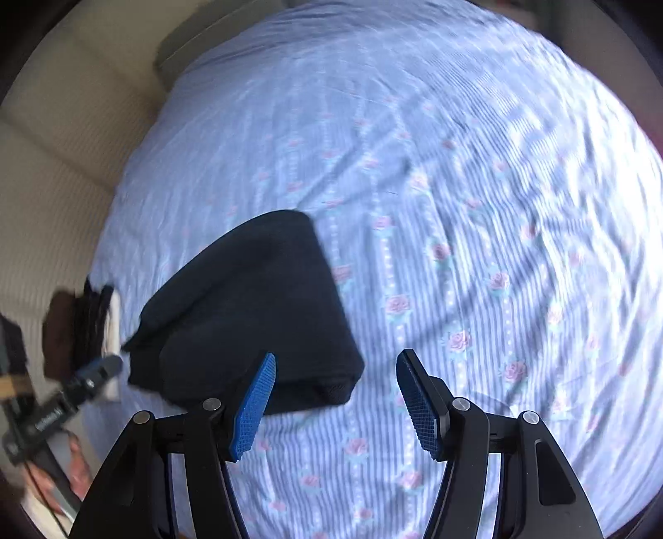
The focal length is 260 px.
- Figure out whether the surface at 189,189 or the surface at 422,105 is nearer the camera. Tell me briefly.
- Should be the surface at 422,105.
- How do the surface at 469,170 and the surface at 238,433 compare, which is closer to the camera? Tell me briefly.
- the surface at 238,433
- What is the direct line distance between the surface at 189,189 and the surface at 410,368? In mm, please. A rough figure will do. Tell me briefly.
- Approximately 488 millimetres.
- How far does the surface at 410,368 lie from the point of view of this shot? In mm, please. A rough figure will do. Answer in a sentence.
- It's 97 millimetres away.
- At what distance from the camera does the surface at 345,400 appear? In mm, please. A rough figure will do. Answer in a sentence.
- The depth is 210 millimetres.
